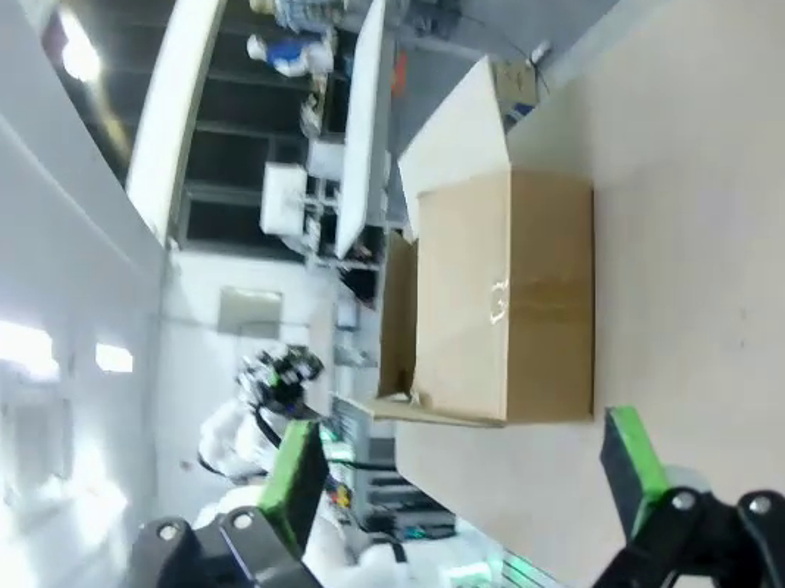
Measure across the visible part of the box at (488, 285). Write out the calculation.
Actual span ≈ 30.4 cm
Opposite edges: (479, 423), (500, 120)
Span in pixels = √((500 − 479)² + (423 − 120)²) = 304 px
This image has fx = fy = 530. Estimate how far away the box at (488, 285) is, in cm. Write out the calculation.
Distance = focal length × actual span ÷ span in pixels = 530 × 30.4 ÷ 304 = 53.0 cm
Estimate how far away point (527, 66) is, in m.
2.454
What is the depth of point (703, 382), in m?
0.379
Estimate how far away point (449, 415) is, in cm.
52.1
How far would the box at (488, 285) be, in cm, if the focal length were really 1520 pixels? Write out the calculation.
Distance = focal length × actual span ÷ span in pixels = 1520 × 30.4 ÷ 304 = 152.0 cm
